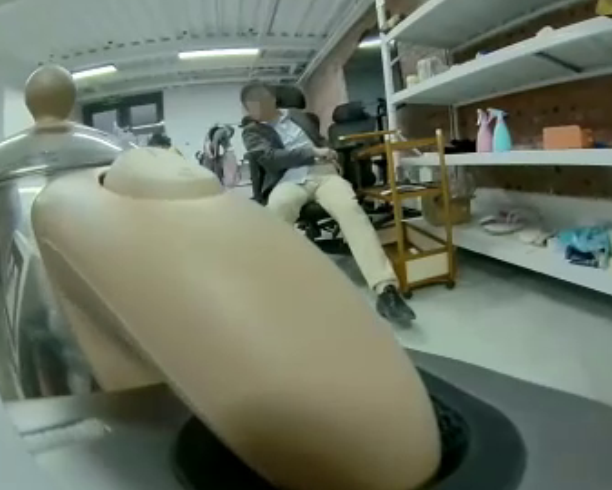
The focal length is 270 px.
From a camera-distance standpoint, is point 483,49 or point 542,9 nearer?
point 542,9

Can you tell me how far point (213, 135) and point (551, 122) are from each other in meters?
3.025

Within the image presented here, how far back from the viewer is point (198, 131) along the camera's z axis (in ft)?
15.572

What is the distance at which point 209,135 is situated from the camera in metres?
2.856

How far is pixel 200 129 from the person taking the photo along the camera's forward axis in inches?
186.82

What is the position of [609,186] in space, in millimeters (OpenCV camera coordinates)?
(1456, -250, 817)

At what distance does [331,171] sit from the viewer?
4.534 ft

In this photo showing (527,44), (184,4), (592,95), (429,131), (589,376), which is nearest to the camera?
(589,376)

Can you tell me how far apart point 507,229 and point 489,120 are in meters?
0.550

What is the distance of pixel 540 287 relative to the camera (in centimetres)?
92.9

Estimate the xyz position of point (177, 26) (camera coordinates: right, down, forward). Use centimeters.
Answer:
(-195.4, -295.9, 307.9)

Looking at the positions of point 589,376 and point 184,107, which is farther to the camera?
point 184,107

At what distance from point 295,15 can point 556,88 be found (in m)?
3.647

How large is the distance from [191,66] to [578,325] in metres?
5.524

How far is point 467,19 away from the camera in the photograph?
1044 millimetres

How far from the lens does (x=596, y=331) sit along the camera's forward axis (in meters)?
0.593

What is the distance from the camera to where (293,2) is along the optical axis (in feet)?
9.298

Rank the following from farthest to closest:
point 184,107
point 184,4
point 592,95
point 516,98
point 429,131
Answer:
point 184,107
point 184,4
point 429,131
point 516,98
point 592,95

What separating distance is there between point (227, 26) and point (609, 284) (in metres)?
4.830

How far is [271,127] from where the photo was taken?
146.4 cm

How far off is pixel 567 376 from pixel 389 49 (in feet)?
6.288

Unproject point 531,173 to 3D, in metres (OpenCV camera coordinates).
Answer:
(1.352, -0.415, 1.273)

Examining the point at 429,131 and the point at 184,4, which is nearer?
the point at 429,131
